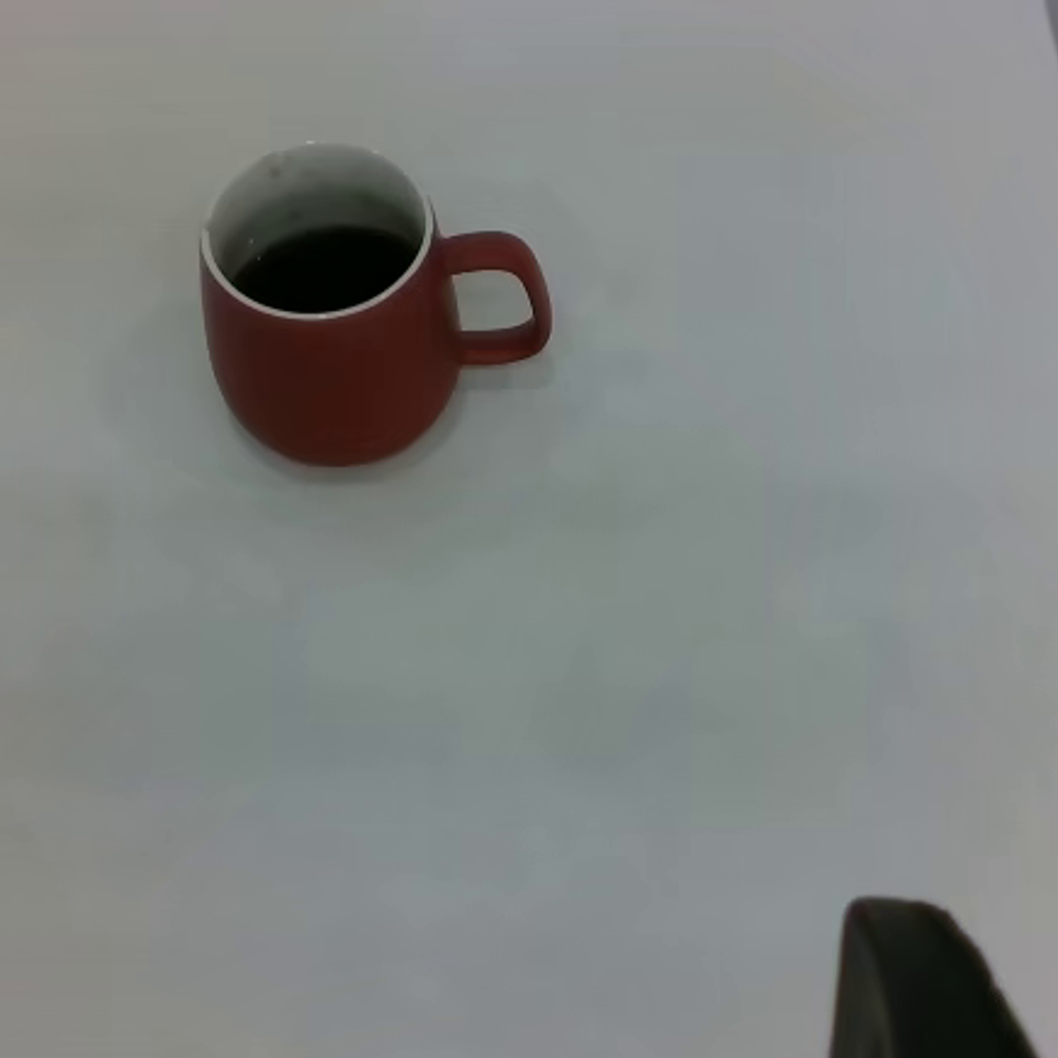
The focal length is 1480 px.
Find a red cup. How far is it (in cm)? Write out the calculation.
Position in the image: (319, 368)
Opposite edges: (259, 160), (439, 412)
Span in pixels = sqrt((439 - 259)^2 + (412 - 160)^2) = 310 px
Actual span ≈ 11.0 cm
Depth = focal length * actual span / span in pixels = 1480 * 11.0 / 310 = 52.5 cm
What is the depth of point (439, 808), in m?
0.498
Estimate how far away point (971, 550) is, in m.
0.540
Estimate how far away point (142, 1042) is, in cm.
46.3
